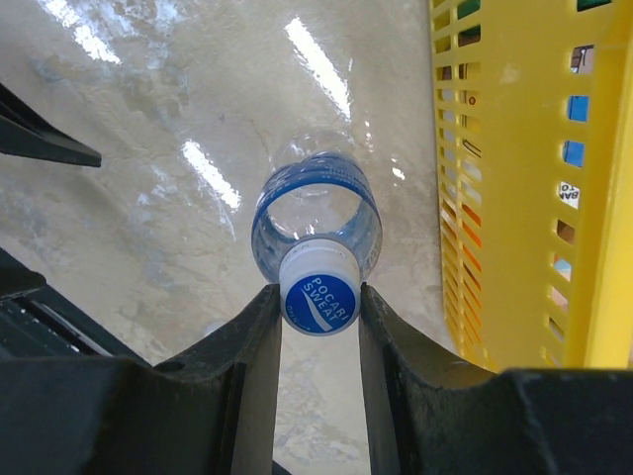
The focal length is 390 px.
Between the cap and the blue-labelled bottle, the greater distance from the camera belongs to the blue-labelled bottle.
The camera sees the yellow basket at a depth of 0.168 m.
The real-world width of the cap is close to 0.027 m.
